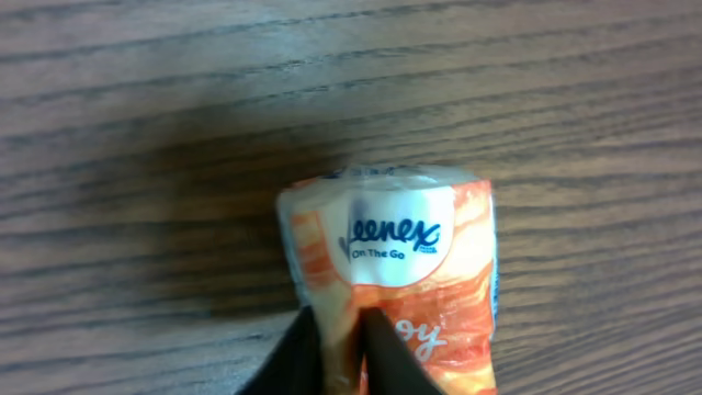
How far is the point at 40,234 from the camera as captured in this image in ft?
0.285

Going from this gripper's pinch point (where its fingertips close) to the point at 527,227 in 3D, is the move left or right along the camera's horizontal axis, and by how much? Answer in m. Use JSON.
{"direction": "right", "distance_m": 0.061}

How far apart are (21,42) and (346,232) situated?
85 mm

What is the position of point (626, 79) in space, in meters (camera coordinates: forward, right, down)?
(0.118, 0.094, -0.039)

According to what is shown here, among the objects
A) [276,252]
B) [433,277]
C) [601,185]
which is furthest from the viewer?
[601,185]

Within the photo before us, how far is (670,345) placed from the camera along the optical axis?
14.6 cm

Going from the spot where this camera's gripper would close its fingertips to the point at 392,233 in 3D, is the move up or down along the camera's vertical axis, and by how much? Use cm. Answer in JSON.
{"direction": "up", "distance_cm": 2.7}

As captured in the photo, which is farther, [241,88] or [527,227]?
[527,227]

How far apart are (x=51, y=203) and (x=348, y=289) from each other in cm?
7.6

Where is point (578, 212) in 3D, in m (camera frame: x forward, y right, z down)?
(0.123, 0.080, 0.006)

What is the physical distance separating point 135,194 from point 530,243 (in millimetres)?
121

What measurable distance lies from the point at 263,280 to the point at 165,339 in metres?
0.031

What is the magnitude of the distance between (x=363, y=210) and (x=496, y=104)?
0.061 metres

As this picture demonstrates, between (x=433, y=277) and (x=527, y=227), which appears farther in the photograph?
(x=527, y=227)

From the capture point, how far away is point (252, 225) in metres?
0.098

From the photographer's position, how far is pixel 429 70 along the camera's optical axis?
0.102 metres

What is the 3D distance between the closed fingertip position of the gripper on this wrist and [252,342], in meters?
0.031

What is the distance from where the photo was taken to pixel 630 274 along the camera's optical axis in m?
0.134

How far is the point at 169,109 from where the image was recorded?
89mm

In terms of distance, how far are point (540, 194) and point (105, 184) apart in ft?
0.421

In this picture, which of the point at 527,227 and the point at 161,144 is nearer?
the point at 161,144

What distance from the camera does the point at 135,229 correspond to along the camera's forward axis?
9.2 cm

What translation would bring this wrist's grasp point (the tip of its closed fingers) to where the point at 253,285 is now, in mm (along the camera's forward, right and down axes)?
(7, -27, -9)

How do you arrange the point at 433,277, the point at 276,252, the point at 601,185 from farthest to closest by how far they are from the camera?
1. the point at 601,185
2. the point at 276,252
3. the point at 433,277

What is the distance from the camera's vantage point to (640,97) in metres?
0.121

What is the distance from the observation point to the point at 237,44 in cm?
9.0

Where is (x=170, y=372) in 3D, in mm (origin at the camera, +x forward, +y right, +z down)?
(100, -50, 50)
